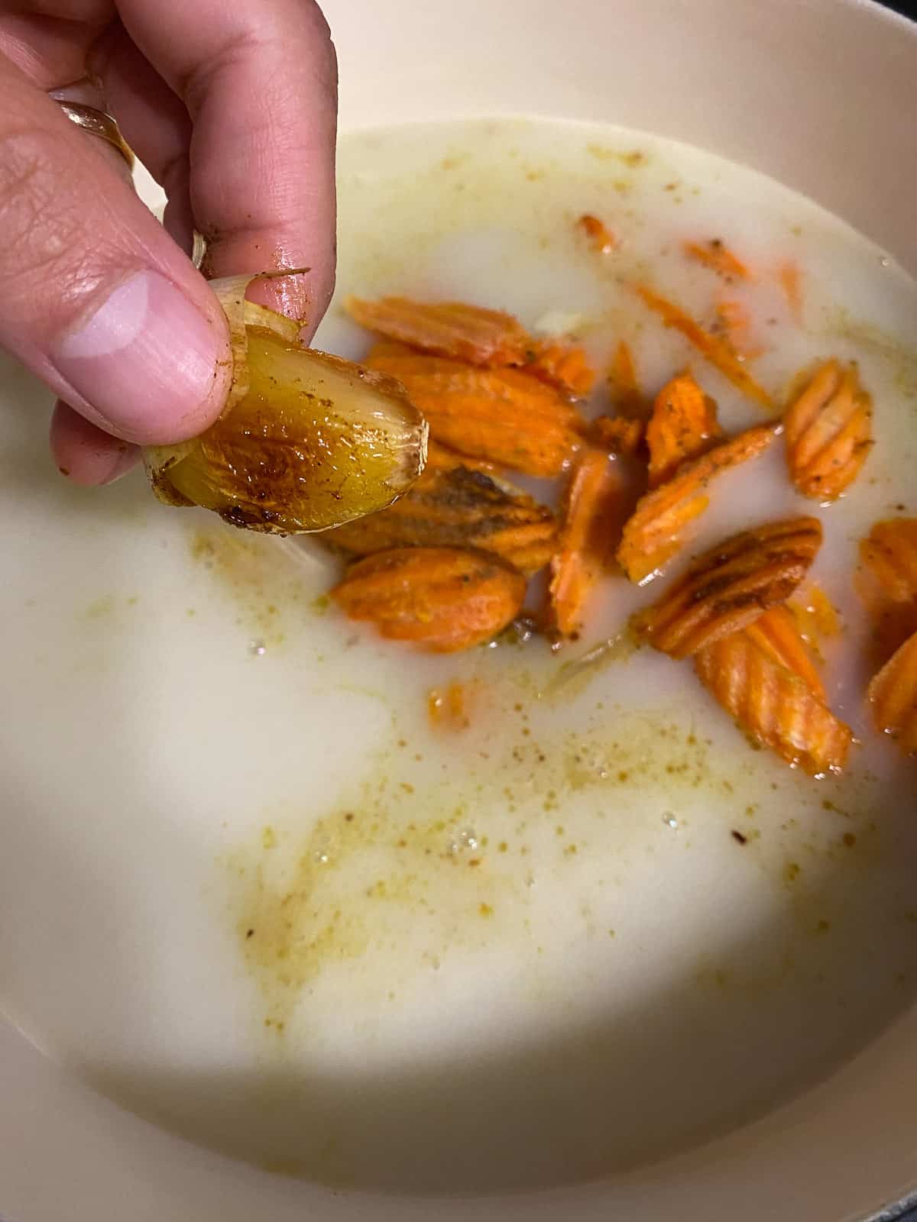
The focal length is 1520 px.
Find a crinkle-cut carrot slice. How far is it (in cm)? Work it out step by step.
Location: (458, 521)
Opposite edges: (323, 533), (555, 521)
Span in the image = sqrt((555 - 323)^2 + (533 - 521)^2) = 232 px
Actual span ≈ 2.8 cm
Distance = focal length * actual span / span in the image = 1520 * 2.8 / 232 = 18.3 cm
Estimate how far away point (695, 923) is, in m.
0.167
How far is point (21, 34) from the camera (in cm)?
18.4
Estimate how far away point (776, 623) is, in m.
0.179
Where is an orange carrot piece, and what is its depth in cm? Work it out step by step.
Location: (486, 409)
Opposite edges: (371, 356), (574, 451)
Span in the image = sqrt((574 - 371)^2 + (451 - 356)^2) = 224 px
Actual span ≈ 2.8 cm
Distance = focal length * actual span / span in the image = 1520 * 2.8 / 224 = 19.0 cm
